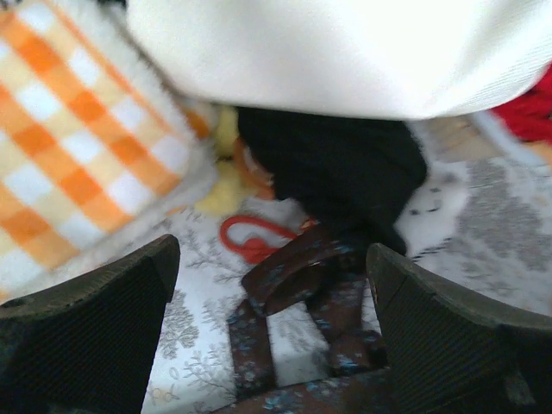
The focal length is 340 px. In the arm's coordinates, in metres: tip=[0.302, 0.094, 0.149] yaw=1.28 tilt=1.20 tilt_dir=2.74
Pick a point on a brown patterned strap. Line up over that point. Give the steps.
Brown patterned strap: pixel (316, 271)
Spot straight below the gripper: (228, 275)
Offset right in the image ~ 0.073 m
Offset up in the image ~ 0.006 m
Image right, in the arm's axes = (cos(yaw), sin(yaw)) = (cos(1.28), sin(1.28)) = (0.287, 0.958)
Image up, in the arm's axes = (-sin(yaw), cos(yaw)) = (-0.958, 0.287)
Move = offset right * image right + offset up * image up = 0.073 * (0.287, 0.958) + 0.006 * (-0.958, 0.287) = (0.015, 0.072) m
Goal = tip + move = (0.302, 0.094) + (0.015, 0.072) = (0.317, 0.166) m
Length of the move = sqrt(0.015**2 + 0.072**2) = 0.074 m
Lined up before moving (within 0.02 m)? 0.074 >= 0.02, so no
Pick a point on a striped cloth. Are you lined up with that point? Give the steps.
Striped cloth: pixel (89, 154)
Spot straight below the gripper: (228, 275)
Offset right in the image ~ -0.098 m
Offset up in the image ~ 0.060 m
Image right, in the arm's axes = (cos(yaw), sin(yaw)) = (cos(1.28), sin(1.28)) = (0.287, 0.958)
Image up, in the arm's axes = (-sin(yaw), cos(yaw)) = (-0.958, 0.287)
Move = offset right * image right + offset up * image up = -0.098 * (0.287, 0.958) + 0.060 * (-0.958, 0.287) = (-0.086, -0.077) m
Goal = tip + move = (0.302, 0.094) + (-0.086, -0.077) = (0.216, 0.017) m
Length of the move = sqrt((-0.086)**2 + (-0.077)**2) = 0.115 m
Lined up (within 0.02 m)? 0.115 >= 0.02, so no
